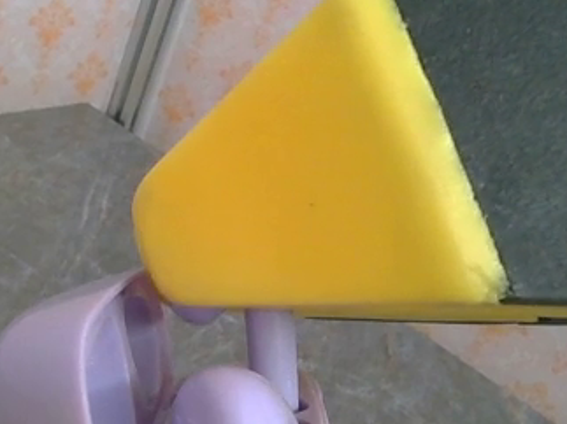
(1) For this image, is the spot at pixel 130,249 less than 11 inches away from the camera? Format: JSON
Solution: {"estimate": false}
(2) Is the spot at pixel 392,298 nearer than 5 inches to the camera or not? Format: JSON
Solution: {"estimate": true}
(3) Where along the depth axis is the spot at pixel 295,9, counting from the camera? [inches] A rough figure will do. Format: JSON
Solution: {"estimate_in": 28}
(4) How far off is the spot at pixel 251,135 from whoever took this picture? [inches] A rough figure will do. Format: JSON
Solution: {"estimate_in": 3}
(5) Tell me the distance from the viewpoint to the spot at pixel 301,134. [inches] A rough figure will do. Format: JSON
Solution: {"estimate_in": 3}
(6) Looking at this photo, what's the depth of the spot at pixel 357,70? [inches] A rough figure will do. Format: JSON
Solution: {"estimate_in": 3}
